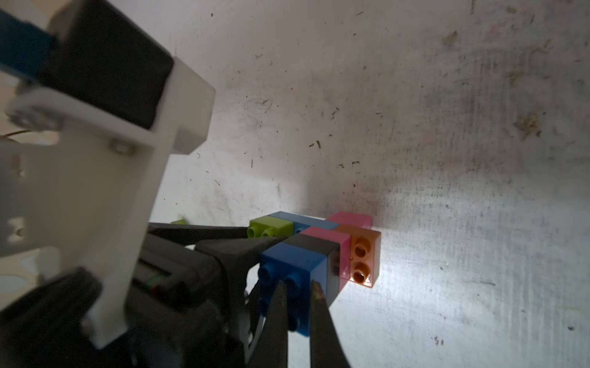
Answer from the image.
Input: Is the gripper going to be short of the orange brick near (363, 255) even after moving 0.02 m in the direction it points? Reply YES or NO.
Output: YES
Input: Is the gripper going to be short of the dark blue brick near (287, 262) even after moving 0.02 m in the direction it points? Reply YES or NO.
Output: NO
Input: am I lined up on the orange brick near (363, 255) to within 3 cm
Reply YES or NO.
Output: NO
